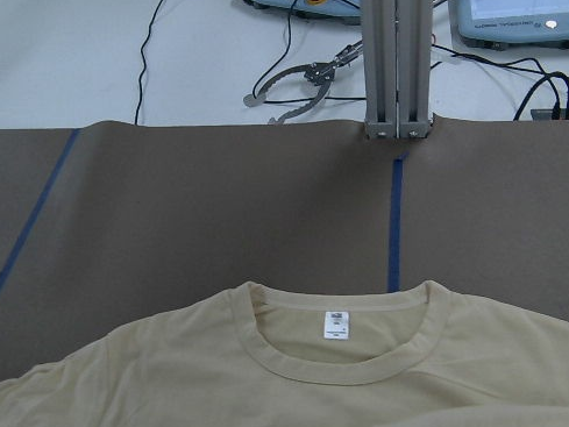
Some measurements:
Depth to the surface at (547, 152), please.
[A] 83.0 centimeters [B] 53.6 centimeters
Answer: [B]
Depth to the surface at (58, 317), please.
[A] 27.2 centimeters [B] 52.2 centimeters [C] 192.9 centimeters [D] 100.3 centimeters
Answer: [B]
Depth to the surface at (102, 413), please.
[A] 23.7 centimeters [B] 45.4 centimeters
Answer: [B]
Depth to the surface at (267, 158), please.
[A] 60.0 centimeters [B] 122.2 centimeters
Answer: [A]
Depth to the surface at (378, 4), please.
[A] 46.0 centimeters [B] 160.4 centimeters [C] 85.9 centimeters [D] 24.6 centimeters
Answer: [A]
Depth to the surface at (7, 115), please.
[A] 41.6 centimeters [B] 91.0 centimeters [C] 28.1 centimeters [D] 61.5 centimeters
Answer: [B]
